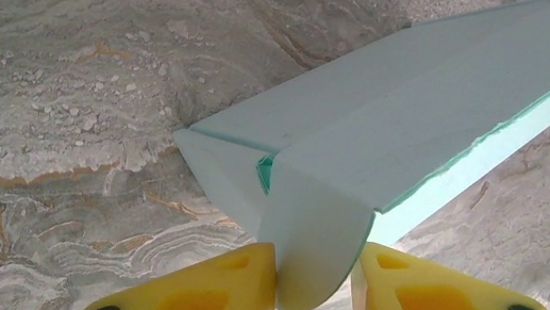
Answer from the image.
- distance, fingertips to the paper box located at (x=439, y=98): 51 mm
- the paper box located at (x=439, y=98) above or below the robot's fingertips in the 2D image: above
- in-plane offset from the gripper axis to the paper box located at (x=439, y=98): 32 mm right and 29 mm up
